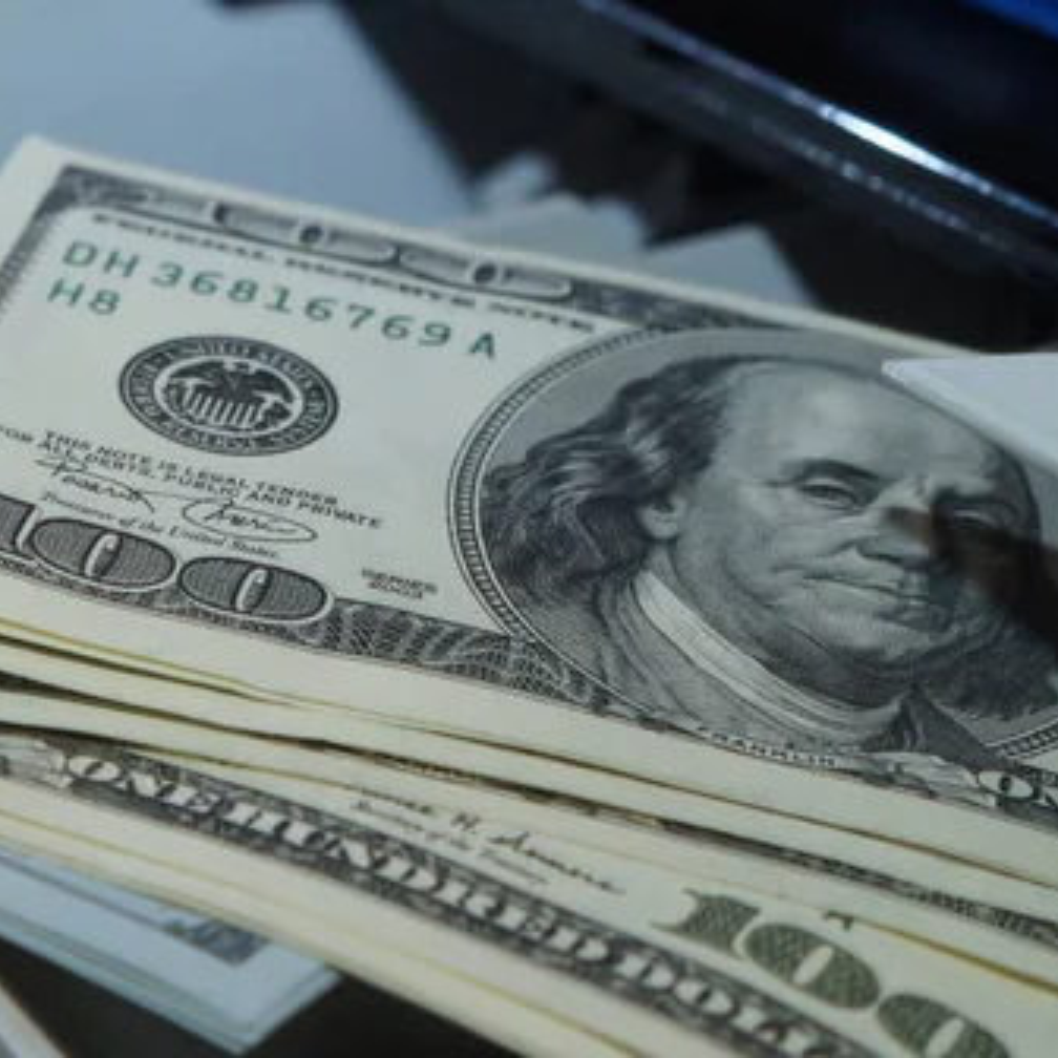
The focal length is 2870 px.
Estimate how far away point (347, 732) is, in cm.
17.0
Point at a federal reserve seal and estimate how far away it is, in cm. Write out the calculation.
Position in the image: (228, 395)
Edges: (121, 379), (338, 410)
Apparent size = sqrt((338 - 121)**2 + (410 - 379)**2) = 219 px
Actual size ~ 1.5 cm
Distance from the camera = focal length * actual size / apparent size = 2870 * 1.5 / 219 = 19.7 cm
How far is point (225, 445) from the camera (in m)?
0.192
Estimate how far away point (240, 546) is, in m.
0.184
